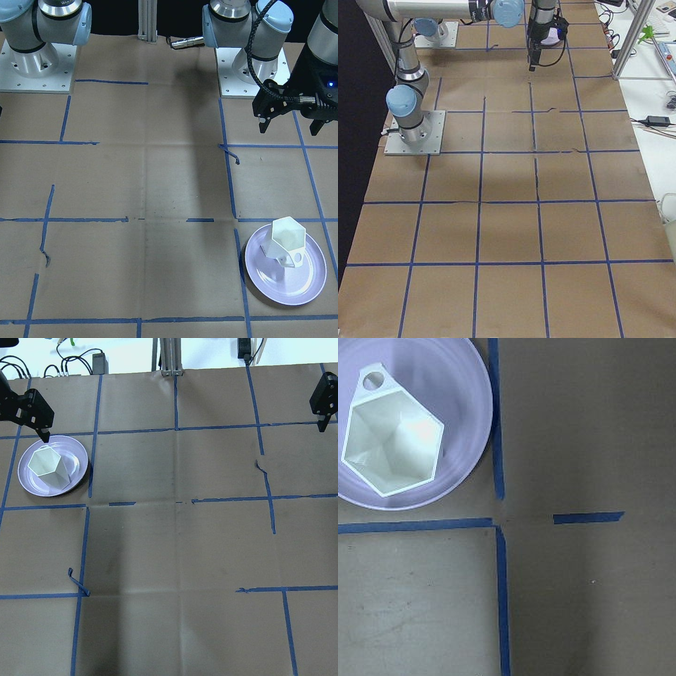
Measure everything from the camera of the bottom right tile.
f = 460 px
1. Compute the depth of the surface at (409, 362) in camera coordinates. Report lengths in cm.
The range from the camera to the surface at (409, 362) is 45.9 centimetres.
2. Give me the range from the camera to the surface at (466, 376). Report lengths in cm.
The camera sees the surface at (466, 376) at a depth of 45.7 centimetres.
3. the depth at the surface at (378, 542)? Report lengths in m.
From the viewpoint of this photo, the surface at (378, 542) is 0.476 metres away.
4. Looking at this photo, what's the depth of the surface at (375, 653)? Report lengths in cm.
The range from the camera to the surface at (375, 653) is 48.3 centimetres.
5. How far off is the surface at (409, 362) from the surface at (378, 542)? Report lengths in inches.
The actual distance between the surface at (378, 542) and the surface at (409, 362) is close to 7.3 inches.
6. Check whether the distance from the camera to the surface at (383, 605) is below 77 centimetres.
Yes.
